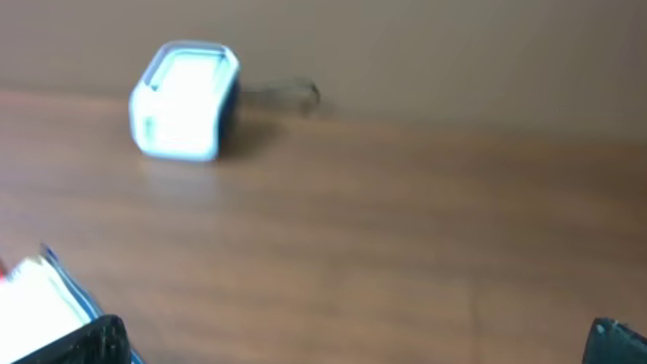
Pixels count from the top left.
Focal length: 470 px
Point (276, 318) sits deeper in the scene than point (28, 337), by 0.054 metres.
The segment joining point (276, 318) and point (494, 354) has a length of 0.146 metres.
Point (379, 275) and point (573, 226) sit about 0.199 metres from each other.
